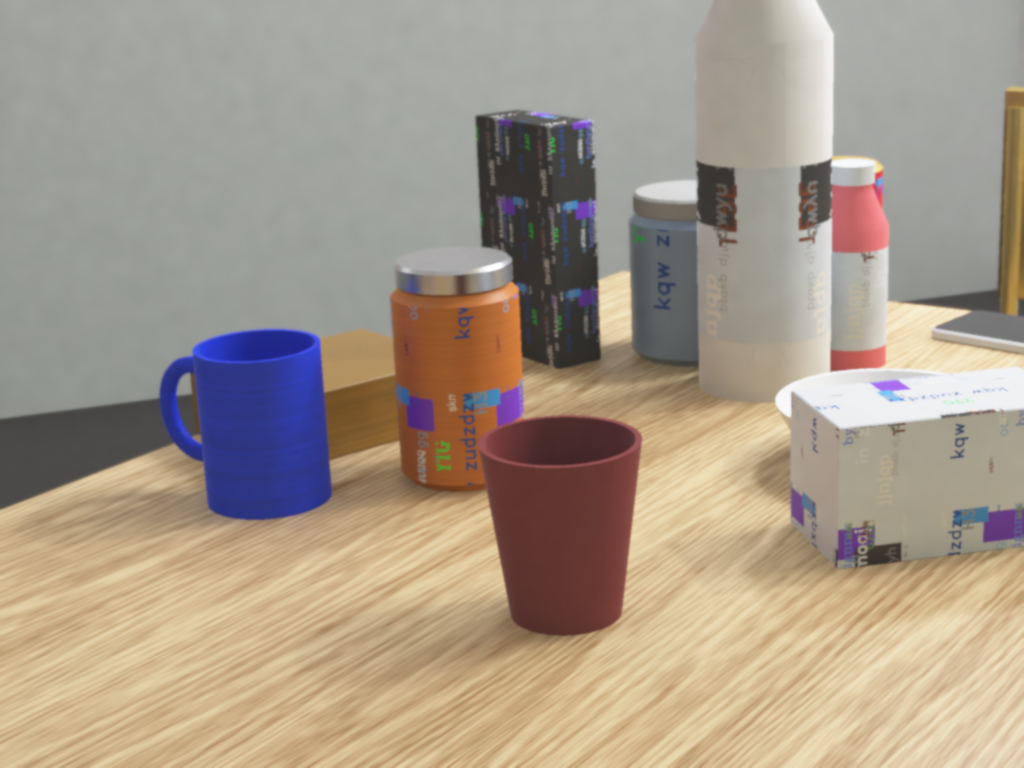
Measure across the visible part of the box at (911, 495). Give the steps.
Actual span ≈ 9.7 cm
Edge pixels: (900, 379), (918, 559)
Apparent span = sqrt((918 - 900)^2 + (559 - 379)^2) = 181 px
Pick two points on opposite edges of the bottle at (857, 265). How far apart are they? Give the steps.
Actual span ≈ 3.9 cm
Edge pixels: (831, 265), (887, 265)
Apparent span = 887 - 831 = 56 px
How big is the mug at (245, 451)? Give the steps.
Actual span ≈ 11.3 cm
Edge pixels: (236, 332), (251, 519)
Apparent span = sqrt((251 - 236)^2 + (519 - 332)^2) = 188 px
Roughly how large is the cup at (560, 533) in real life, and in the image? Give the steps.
Actual span ≈ 10.8 cm
Edge pixels: (560, 415), (560, 635)
Apparent span = 635 - 415 = 220 px
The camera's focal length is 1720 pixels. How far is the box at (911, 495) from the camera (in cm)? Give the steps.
Depth = focal length * actual span / apparent span = 1720 * 9.7 / 181 = 92.2 cm
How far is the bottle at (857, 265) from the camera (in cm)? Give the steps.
Depth = focal length * actual span / apparent span = 1720 * 3.9 / 56 = 119.8 cm
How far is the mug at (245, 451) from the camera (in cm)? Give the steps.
Depth = focal length * actual span / apparent span = 1720 * 11.3 / 188 = 103.4 cm
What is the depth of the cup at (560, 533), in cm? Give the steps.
Depth = focal length * actual span / apparent span = 1720 * 10.8 / 220 = 84.4 cm
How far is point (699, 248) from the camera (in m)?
1.14
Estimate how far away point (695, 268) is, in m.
1.19
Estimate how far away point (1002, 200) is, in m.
2.83
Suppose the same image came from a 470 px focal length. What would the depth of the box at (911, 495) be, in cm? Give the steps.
Depth = focal length * actual span / apparent span = 470 * 9.7 / 181 = 25.2 cm
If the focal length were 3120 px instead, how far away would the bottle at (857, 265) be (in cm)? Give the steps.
Depth = focal length * actual span / apparent span = 3120 * 3.9 / 56 = 217.3 cm
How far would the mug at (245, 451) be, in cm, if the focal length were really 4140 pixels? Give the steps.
Depth = focal length * actual span / apparent span = 4140 * 11.3 / 188 = 248.8 cm
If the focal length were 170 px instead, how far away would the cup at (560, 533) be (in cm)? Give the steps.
Depth = focal length * actual span / apparent span = 170 * 10.8 / 220 = 8.3 cm
